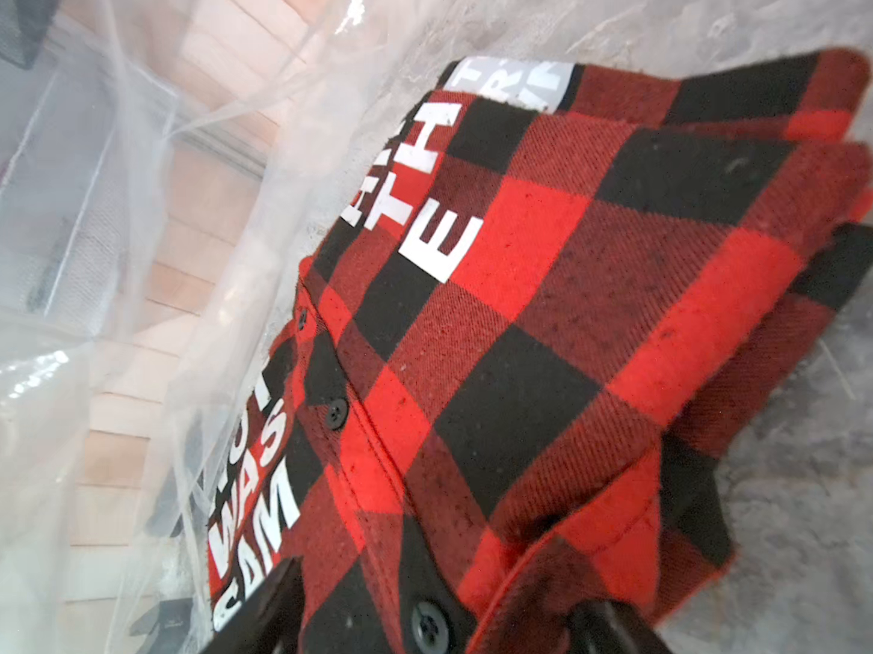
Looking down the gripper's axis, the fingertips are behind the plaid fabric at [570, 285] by 3.6 centimeters.
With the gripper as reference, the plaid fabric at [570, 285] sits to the right.
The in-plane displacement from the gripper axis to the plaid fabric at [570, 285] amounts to 3.3 centimeters right and 5.6 centimeters up.
